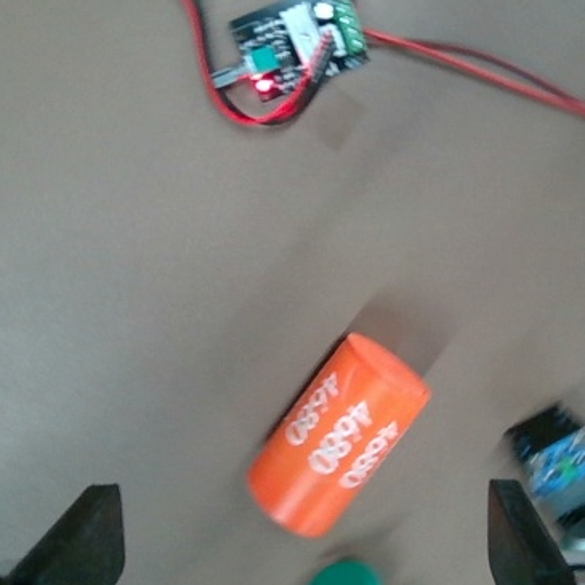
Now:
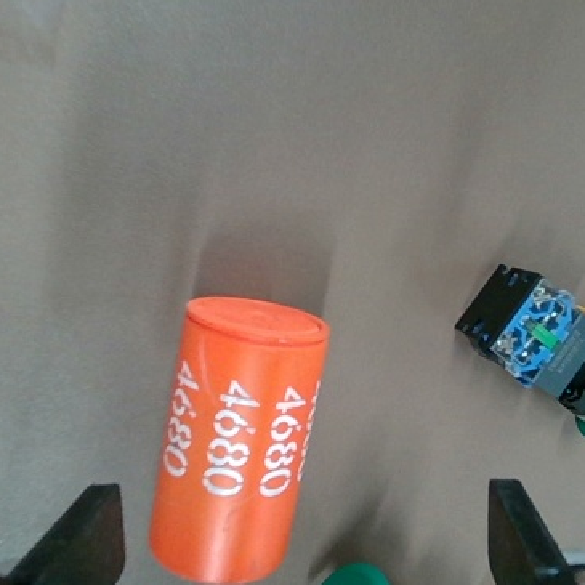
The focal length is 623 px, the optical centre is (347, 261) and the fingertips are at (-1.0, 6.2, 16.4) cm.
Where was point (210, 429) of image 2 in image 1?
[332, 424]
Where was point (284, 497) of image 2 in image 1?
[351, 491]
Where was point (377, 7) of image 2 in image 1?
[556, 193]
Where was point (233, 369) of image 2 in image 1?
[365, 393]
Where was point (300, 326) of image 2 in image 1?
[414, 384]
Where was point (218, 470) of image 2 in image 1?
[323, 453]
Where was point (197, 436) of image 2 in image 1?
[321, 425]
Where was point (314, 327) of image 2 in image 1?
[422, 389]
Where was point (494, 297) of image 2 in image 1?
[545, 424]
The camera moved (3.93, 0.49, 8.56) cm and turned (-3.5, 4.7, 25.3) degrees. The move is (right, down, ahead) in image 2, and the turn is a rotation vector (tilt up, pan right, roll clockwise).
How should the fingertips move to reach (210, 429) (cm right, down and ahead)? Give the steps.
In image 1: (332, 424)
Lens distortion: small
Without the rotation = (332, 424) rotated by (3.5, -4.7, -25.3) degrees = (345, 387)
Shift in x = 345 - 210 = 135 px
Pixels from centre = 345 - 347 = -2 px
Depth = (focal length * move right - pixels from centre * move ahead) / shift = (623 * 3.93 - (-2) * 8.56) / 135 = (2448.39 - (-17.12)) / 135 = 2465.51 / 135 = 18.3 cm
Right of the camera = (x - centre x) * depth / focal length = (210 - 347) * 18.3 / 623 = -4.0 cm
Down from the camera = (y - centre y) * depth / focal length = (429 - 261) * 18.3 / 623 = 4.9 cm
From the fingertips = (right, down, depth) - fingertips = (-4.0, 4.9, 18.3) - (-1.0, 6.2, 16.4) = (-3.0, -1.3, 1.9) cm
If I closed now, would that point be between the fingertips? no
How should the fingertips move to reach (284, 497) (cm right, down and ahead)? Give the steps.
In image 1: (351, 491)
Lens distortion: small
Without the rotation = (351, 491) rotated by (3.5, -4.7, -25.3) degrees = (390, 437)
Shift in x = 390 - 284 = 106 px
Pixels from centre = 390 - 347 = 43 px
Depth = (focal length * move right - pixels from centre * move ahead) / shift = (623 * 3.93 - 43 * 8.56) / 106 = (2448.39 - 368.08) / 106 = 2080.31 / 106 = 19.6 cm
Right of the camera = (x - centre x) * depth / focal length = (284 - 347) * 19.6 / 623 = -2.0 cm
Down from the camera = (y - centre y) * depth / focal length = (497 - 261) * 19.6 / 623 = 7.4 cm
From the fingertips = (right, down, depth) - fingertips = (-2.0, 7.4, 19.6) - (-1.0, 6.2, 16.4) = (-1.0, 1.2, 3.2) cm
If I closed now, would that point be between the fingertips? no
